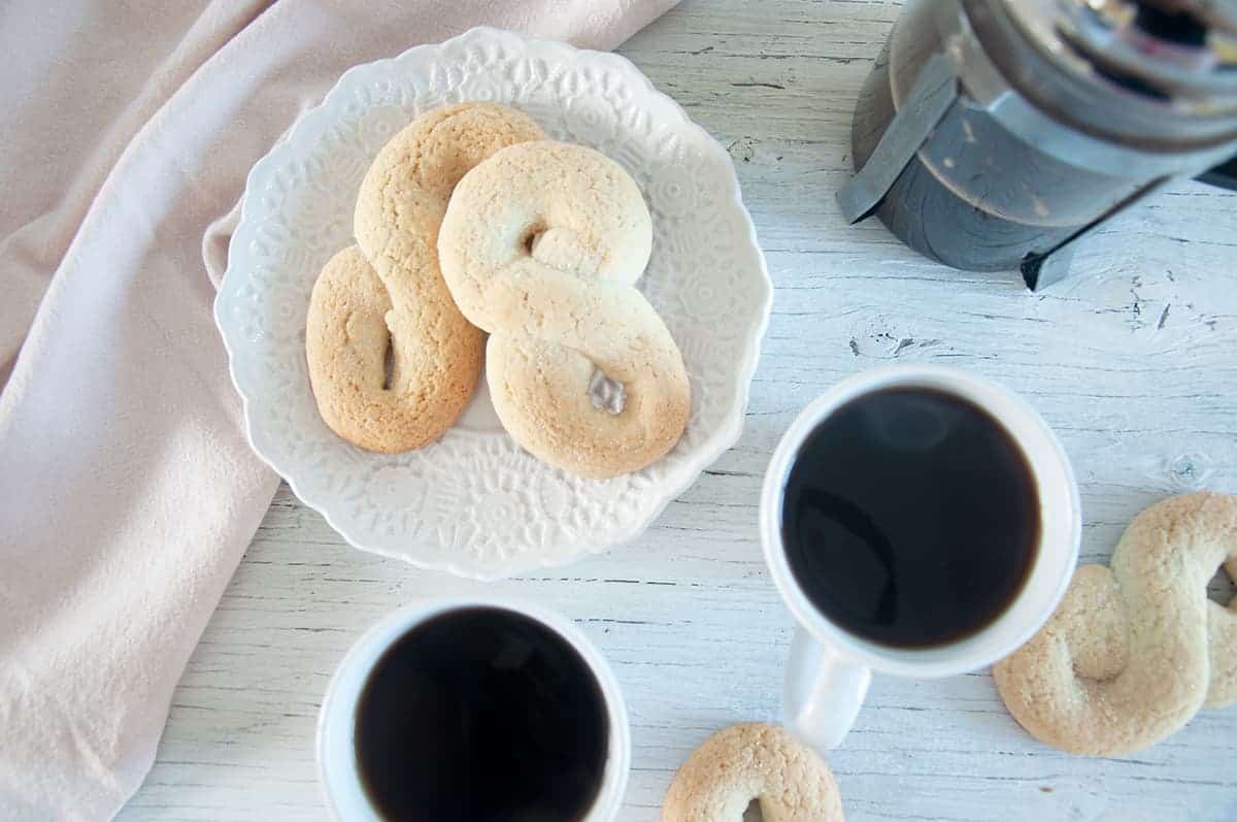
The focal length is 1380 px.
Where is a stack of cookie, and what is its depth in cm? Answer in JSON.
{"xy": [502, 282], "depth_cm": 41.4}
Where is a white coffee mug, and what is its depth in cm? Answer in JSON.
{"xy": [849, 655], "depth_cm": 37.7}
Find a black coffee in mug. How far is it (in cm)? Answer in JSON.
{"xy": [910, 517], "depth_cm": 40.0}
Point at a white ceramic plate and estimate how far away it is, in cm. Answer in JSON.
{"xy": [477, 459], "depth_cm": 44.3}
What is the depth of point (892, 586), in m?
0.398
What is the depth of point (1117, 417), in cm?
46.3
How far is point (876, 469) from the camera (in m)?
0.397
